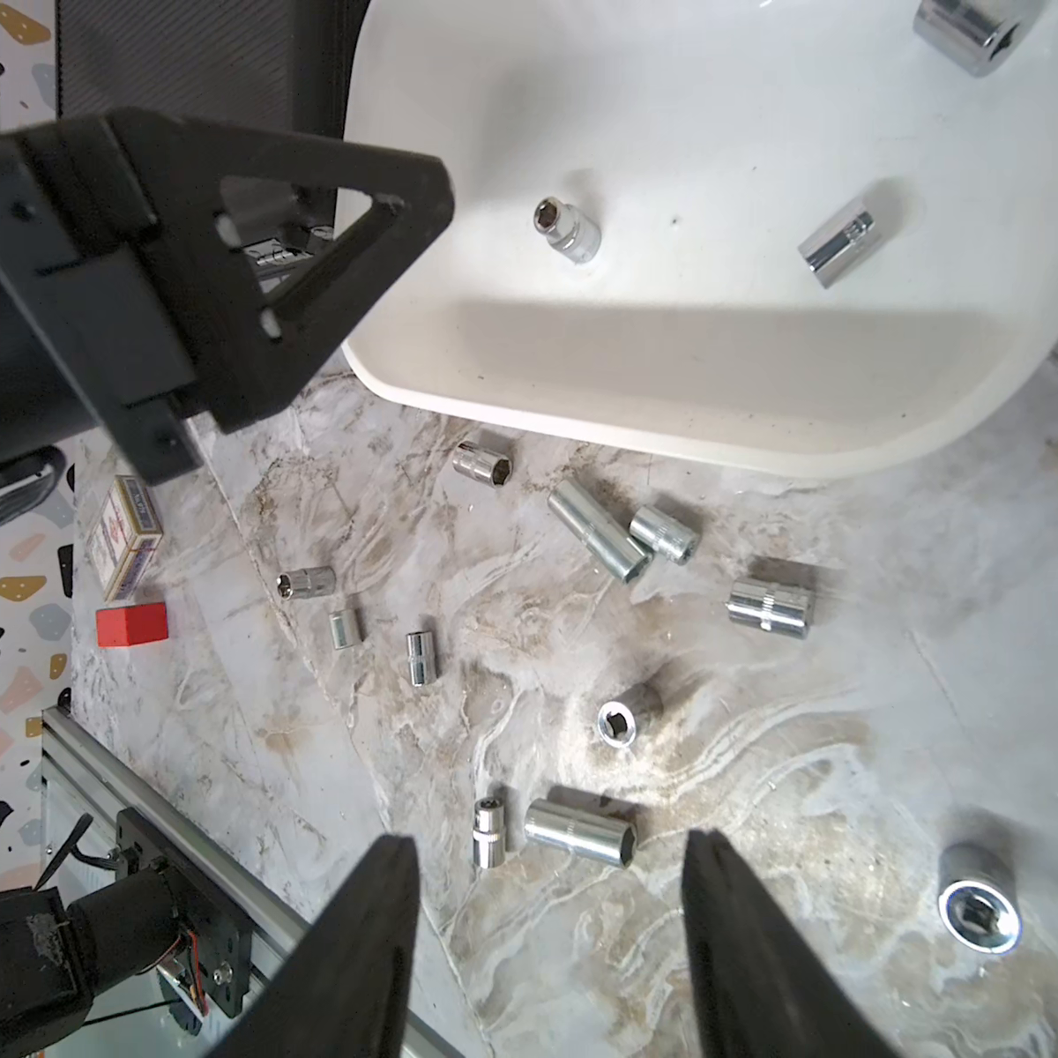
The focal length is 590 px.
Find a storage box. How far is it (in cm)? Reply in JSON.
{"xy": [127, 534], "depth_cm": 47.2}
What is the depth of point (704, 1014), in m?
0.085
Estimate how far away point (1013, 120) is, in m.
0.171
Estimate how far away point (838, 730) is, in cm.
20.5
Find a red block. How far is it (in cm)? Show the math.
Location: (127, 626)
Opposite edges: (96, 630), (166, 620)
Size in pixels = √((166 − 96)² + (630 − 620)²) = 71 px
Actual size ≈ 5.6 cm
Distance = focal length × actual size ÷ size in pixels = 590 × 5.6 ÷ 71 = 46.5 cm
